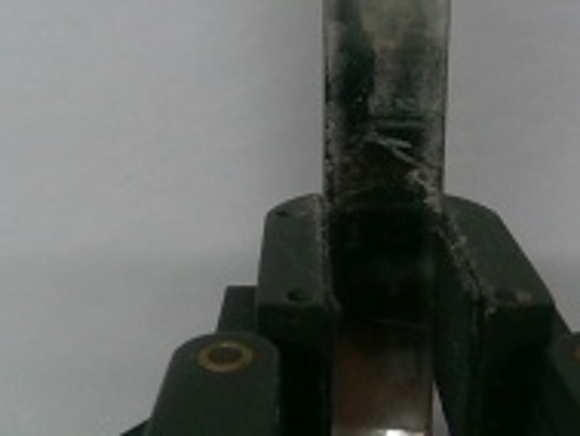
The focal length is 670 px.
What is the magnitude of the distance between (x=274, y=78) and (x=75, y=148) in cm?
4.3

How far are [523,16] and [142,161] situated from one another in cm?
8.0

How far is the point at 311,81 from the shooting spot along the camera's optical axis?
0.429ft

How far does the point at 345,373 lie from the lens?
91 millimetres

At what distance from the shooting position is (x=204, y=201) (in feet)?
0.438

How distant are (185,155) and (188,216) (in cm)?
1.2

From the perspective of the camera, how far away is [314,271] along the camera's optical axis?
0.083 metres

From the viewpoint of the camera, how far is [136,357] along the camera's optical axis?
135 mm

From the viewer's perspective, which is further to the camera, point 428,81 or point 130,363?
point 130,363

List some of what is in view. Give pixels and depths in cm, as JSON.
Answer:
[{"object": "flat steel handle", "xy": [385, 1], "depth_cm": 8.3}]

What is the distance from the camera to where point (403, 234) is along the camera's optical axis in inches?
3.49

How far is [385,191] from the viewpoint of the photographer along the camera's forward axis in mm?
88

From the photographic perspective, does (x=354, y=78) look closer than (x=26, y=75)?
Yes

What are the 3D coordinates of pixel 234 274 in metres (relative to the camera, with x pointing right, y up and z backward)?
(-0.011, -0.011, -0.132)

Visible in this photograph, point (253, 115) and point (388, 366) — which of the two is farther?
point (253, 115)

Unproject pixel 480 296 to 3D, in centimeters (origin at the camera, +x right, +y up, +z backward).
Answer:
(2.2, -0.9, -7.5)

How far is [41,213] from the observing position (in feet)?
0.454
